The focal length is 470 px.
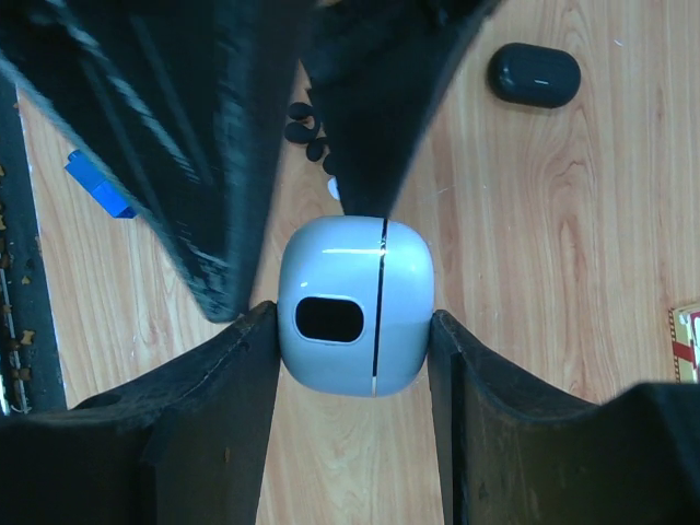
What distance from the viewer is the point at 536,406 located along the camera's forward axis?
0.069m

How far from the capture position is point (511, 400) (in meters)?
0.074

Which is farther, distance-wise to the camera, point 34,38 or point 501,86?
point 501,86

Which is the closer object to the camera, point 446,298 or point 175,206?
point 175,206

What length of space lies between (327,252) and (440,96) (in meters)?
0.062

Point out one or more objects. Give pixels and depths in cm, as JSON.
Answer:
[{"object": "white charging case", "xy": [356, 304], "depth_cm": 12.5}, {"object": "closed black case", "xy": [534, 74], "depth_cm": 30.6}]

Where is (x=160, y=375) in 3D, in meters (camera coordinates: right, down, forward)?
(-0.037, 0.022, 0.094)

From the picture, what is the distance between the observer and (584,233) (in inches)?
13.62

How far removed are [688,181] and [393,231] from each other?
1.129 feet

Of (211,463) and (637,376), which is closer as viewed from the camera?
(211,463)

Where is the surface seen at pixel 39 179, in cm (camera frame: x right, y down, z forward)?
(-19.0, -5.1, 29.6)

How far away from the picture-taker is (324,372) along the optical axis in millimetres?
132

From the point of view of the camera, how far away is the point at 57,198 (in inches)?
11.74

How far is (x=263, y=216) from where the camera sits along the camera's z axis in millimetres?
100

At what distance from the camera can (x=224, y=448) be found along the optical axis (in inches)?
3.42

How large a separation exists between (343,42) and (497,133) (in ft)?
0.694

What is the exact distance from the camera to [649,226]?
1.157 ft
